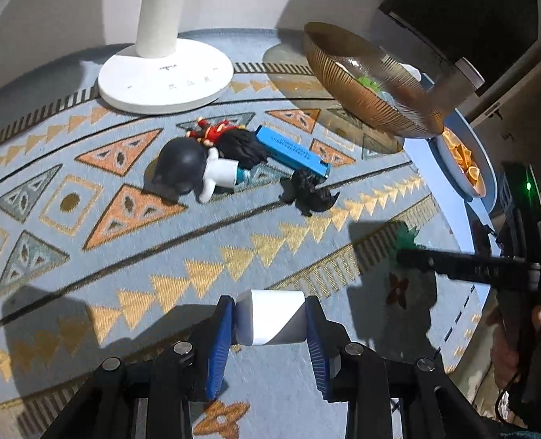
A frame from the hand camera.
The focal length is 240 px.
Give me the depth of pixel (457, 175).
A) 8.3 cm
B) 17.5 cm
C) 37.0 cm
C) 37.0 cm
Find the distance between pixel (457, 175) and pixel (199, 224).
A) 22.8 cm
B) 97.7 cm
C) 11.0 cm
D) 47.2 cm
D) 47.2 cm
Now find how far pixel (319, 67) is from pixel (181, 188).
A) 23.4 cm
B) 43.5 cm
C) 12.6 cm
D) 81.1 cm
A) 23.4 cm
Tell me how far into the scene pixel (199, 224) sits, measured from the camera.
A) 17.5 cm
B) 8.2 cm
A) 17.5 cm
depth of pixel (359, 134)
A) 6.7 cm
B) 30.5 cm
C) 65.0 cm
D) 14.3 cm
B) 30.5 cm
